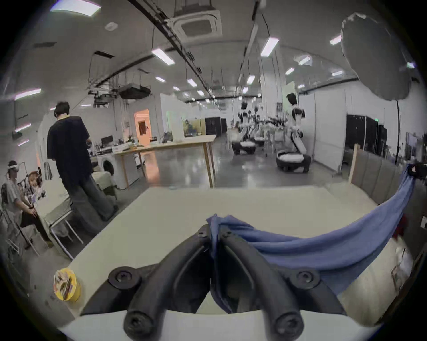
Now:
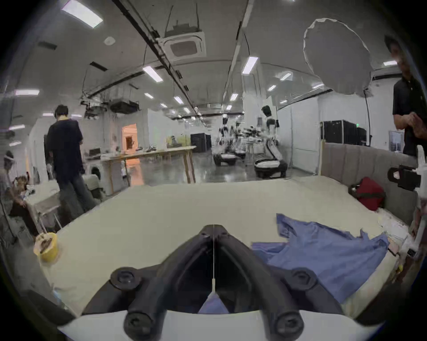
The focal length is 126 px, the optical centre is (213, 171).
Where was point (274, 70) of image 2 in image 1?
[293, 53]
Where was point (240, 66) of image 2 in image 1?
[257, 48]
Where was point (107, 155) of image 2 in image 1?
[119, 147]
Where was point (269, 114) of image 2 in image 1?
[295, 103]
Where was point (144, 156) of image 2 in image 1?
[159, 148]
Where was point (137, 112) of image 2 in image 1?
[148, 97]
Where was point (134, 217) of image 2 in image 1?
[160, 243]
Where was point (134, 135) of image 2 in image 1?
[147, 120]
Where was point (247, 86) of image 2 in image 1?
[265, 69]
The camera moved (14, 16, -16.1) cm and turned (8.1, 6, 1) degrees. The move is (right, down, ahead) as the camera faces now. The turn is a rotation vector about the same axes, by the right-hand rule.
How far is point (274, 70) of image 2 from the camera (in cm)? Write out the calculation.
Match in image 1: (293, 53)
Lens distortion: too large to triangulate
Depth: about 513.7 cm
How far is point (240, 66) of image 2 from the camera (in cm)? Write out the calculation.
Match in image 1: (257, 48)
Lens distortion: too large to triangulate
Depth: about 498.2 cm
